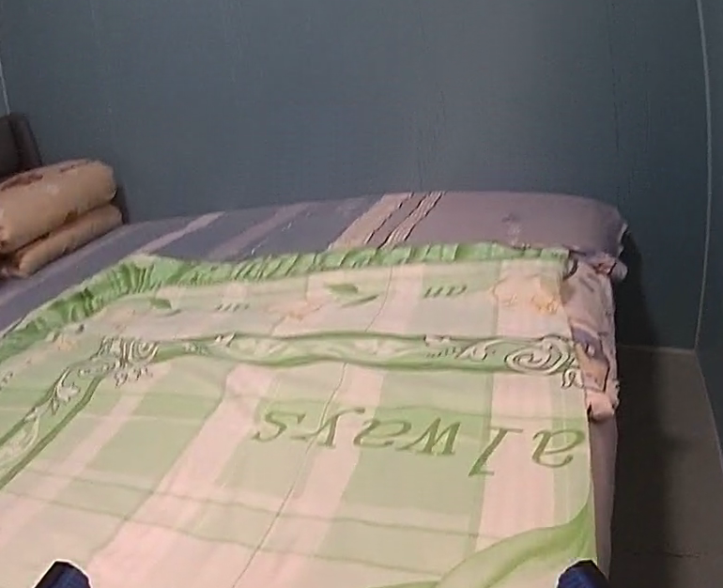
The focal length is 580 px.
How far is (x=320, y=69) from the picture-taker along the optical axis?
1757mm

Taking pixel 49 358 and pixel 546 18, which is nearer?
pixel 49 358

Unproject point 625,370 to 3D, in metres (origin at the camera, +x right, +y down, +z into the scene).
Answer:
(0.773, 0.196, 1.553)

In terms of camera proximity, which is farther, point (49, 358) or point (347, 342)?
point (49, 358)

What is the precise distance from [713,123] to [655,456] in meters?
0.92

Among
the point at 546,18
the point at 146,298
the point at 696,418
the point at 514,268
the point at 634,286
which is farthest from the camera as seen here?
the point at 634,286

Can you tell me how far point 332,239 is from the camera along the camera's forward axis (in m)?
1.40

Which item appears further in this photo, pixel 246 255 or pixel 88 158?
pixel 88 158

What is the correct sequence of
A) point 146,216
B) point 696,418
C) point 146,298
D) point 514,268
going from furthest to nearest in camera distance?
point 146,216
point 696,418
point 146,298
point 514,268

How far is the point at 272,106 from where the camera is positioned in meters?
1.86

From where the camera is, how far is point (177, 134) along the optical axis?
2025 millimetres

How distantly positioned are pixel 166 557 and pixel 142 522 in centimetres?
6.4

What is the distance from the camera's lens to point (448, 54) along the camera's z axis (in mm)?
1597

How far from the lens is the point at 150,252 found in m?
1.63

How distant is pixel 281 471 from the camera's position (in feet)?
1.75

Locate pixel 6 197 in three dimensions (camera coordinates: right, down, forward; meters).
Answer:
(-1.186, -0.379, 1.683)

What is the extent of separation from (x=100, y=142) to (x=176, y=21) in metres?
0.62

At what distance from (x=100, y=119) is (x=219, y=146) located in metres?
0.60

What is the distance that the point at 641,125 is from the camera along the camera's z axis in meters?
1.46

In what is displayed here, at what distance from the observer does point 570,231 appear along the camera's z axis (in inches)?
48.74

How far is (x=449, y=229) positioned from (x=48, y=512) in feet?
3.38

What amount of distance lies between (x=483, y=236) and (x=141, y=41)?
154.2cm

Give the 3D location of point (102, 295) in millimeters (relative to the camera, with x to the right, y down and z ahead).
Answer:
(-571, -13, 1197)
